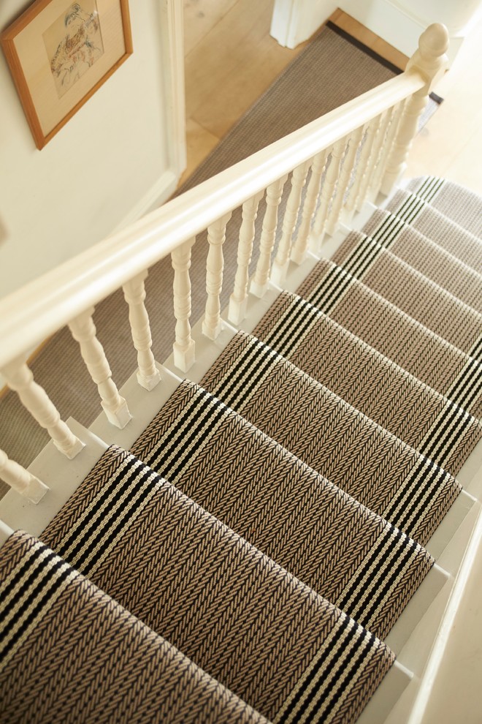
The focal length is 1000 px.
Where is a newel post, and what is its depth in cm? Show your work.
Location: (418, 102)
Edge pixels: (385, 195), (441, 24)
Size in the image = sqrt((441 - 385)**2 + (195 - 24)**2) = 180 px
Physical size ~ 85.0 cm
Depth = focal length * physical size / size in the image = 1000 * 85.0 / 180 = 472.2 cm
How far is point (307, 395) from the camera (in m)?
4.081
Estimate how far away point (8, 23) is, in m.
4.105
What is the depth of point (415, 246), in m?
5.354
